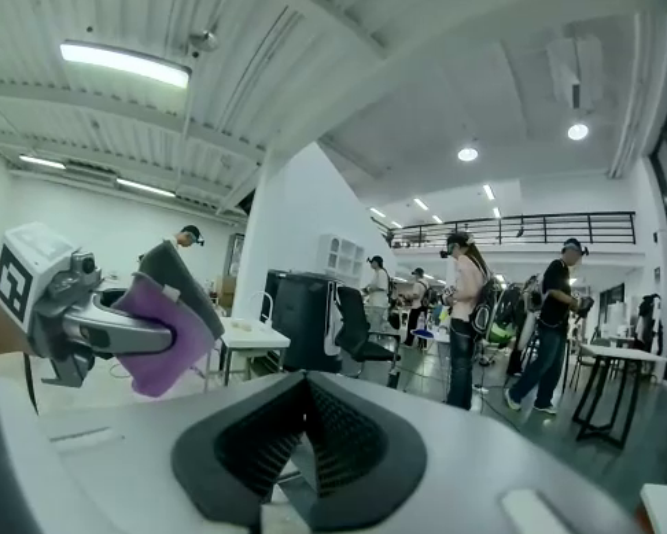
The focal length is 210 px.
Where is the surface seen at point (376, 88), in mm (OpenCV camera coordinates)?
(362, -1342, 1302)

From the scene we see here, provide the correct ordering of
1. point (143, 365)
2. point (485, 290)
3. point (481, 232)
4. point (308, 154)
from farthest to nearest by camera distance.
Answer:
point (481, 232) → point (308, 154) → point (485, 290) → point (143, 365)

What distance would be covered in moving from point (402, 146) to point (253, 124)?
5536 millimetres

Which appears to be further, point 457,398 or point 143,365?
point 457,398

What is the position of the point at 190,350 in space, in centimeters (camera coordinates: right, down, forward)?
(-13.9, 8.3, 16.6)

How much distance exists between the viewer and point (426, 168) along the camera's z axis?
269.91 inches

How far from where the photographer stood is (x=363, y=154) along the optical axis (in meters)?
6.837

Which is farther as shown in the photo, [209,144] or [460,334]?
[209,144]

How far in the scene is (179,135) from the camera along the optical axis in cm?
187.5

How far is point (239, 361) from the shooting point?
6.371ft

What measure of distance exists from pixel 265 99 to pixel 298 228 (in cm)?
199.0

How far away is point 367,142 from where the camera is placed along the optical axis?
617.2 cm

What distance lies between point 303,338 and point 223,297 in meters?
1.848

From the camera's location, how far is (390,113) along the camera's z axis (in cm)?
482.0

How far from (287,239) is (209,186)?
83.71 inches

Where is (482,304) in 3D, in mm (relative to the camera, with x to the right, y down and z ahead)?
(1104, 264, 1386)

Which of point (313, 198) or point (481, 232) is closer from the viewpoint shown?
point (313, 198)

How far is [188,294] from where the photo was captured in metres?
0.166

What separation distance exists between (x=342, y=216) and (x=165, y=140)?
3.353 m

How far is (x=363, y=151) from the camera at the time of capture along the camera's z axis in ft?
21.951

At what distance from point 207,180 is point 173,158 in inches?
33.32

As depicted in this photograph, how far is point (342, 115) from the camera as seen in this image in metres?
1.622

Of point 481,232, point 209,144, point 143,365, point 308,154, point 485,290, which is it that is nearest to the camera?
point 143,365
